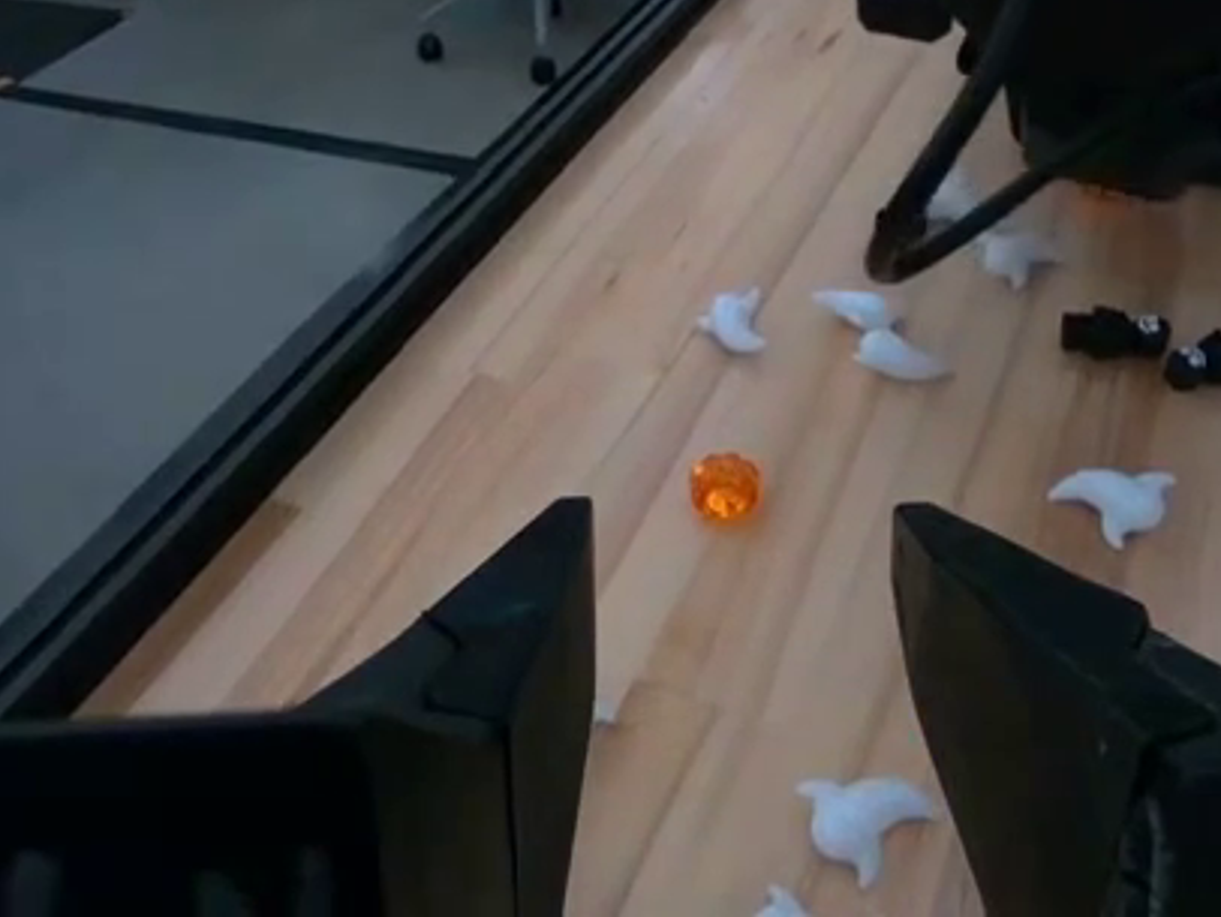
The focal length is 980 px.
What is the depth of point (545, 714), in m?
0.072
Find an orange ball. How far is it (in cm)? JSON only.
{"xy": [729, 485], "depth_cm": 30.7}
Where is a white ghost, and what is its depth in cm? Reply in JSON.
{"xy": [1123, 494], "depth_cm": 28.8}
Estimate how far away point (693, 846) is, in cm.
24.0
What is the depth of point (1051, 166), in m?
0.267
